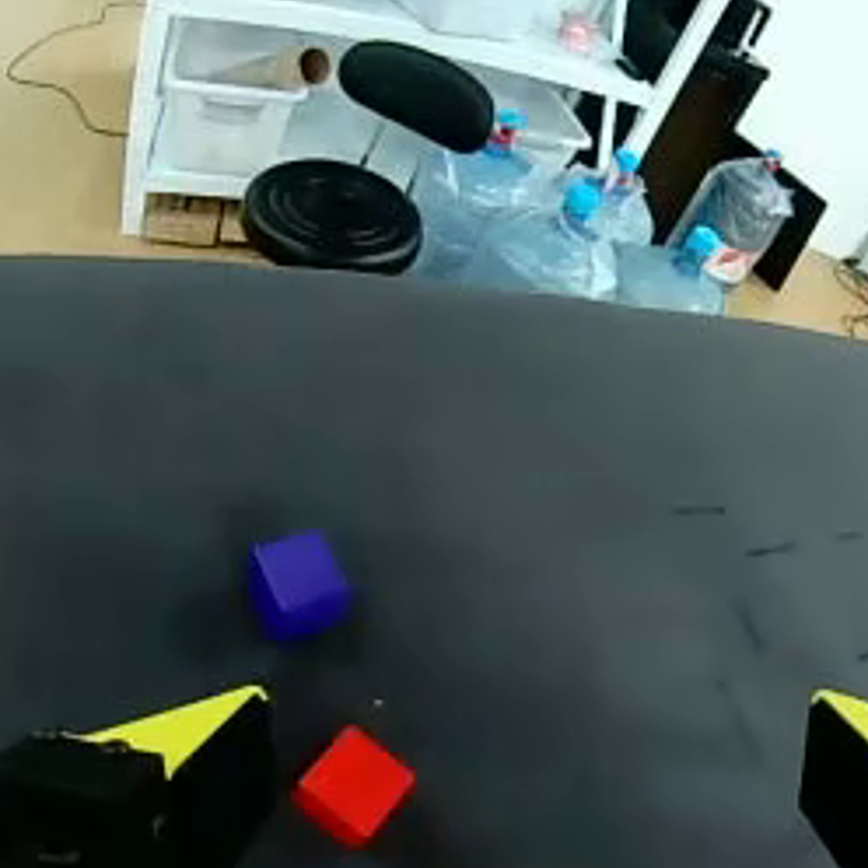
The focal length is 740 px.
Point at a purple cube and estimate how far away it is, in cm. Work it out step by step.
Position in the image: (302, 593)
Edge pixels: (279, 540), (316, 631)
Size in the image = √((316 − 279)² + (631 − 540)²) = 98 px
Physical size ≈ 3.8 cm
Distance = focal length × physical size ÷ size in the image = 740 × 3.8 ÷ 98 = 28.7 cm
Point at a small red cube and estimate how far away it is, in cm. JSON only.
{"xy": [348, 792], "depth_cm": 21.9}
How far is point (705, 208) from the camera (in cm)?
203.0
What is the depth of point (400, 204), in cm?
121.9
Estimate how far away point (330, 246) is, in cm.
110.7
